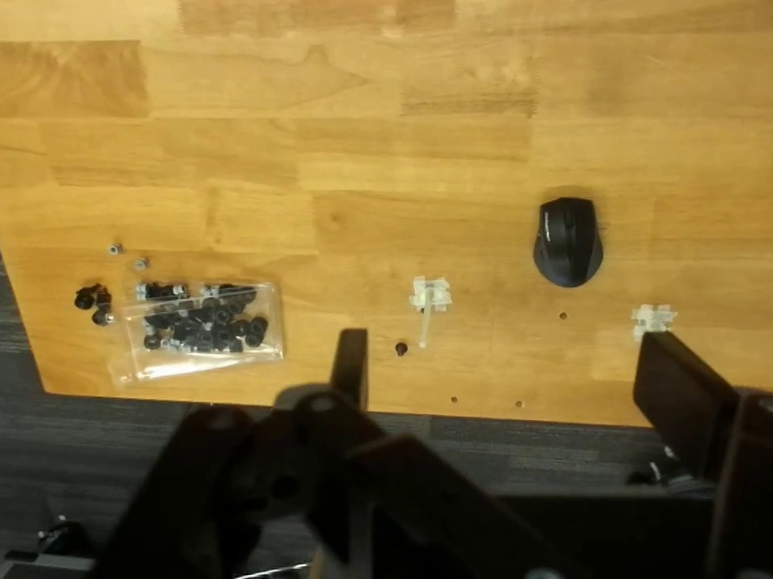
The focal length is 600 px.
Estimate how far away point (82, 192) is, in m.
0.694
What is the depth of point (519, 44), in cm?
57.1
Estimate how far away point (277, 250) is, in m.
0.699
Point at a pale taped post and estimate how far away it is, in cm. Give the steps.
Position in the image: (653, 317)
Endpoints: (634, 326), (672, 311)
Span in pixels = √((672 − 634)² + (326 − 311)²) = 41 px
Real span ≈ 4.4 cm
Depth = focal length × real span / span in pixels = 600 × 4.4 / 41 = 64.4 cm
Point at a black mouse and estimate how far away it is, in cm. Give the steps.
Position in the image: (569, 239)
Endpoints: (568, 197), (568, 287)
Span in pixels = 287 − 197 = 90 px
Real span ≈ 9.8 cm
Depth = focal length × real span / span in pixels = 600 × 9.8 / 90 = 65.3 cm
